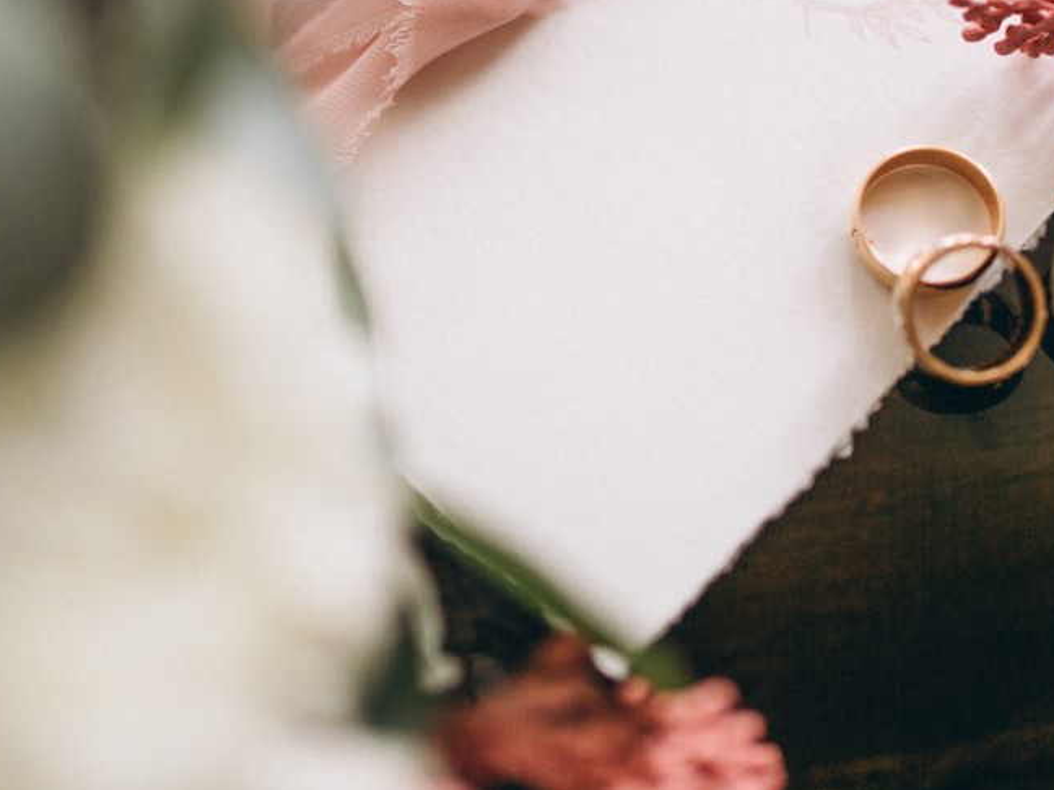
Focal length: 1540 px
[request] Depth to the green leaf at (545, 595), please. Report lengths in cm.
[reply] about 18.1 centimetres
